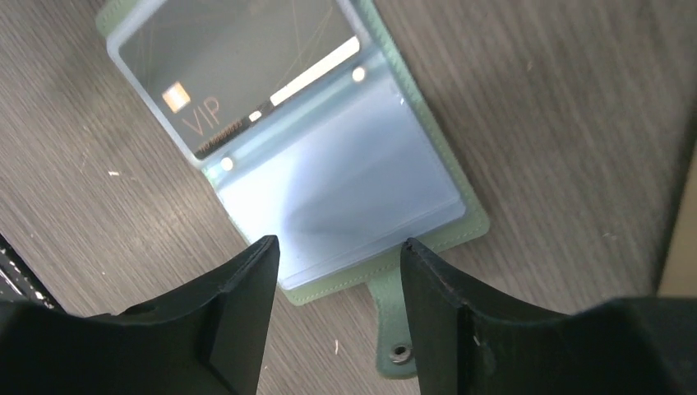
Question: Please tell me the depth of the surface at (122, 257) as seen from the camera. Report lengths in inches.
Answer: 8.2 inches

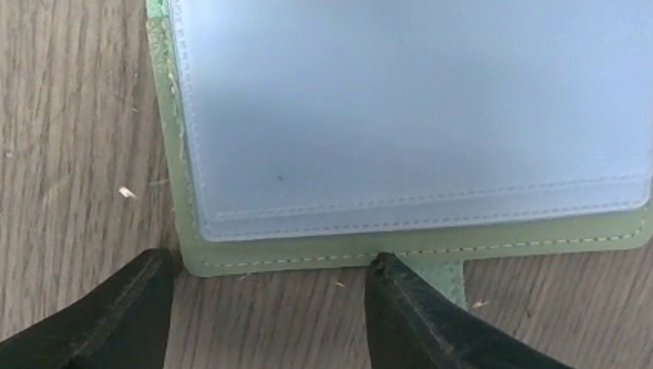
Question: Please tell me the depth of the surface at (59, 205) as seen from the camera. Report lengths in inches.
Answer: 5.6 inches

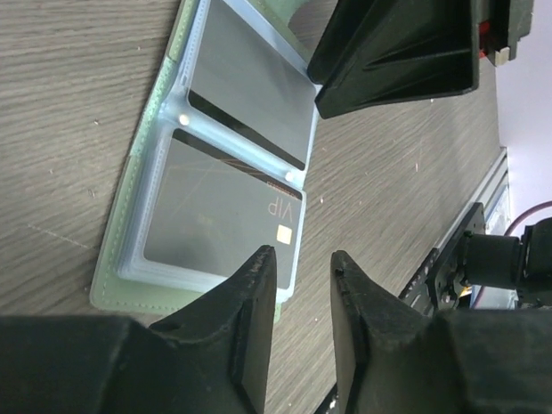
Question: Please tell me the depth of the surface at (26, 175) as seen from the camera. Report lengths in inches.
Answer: 5.2 inches

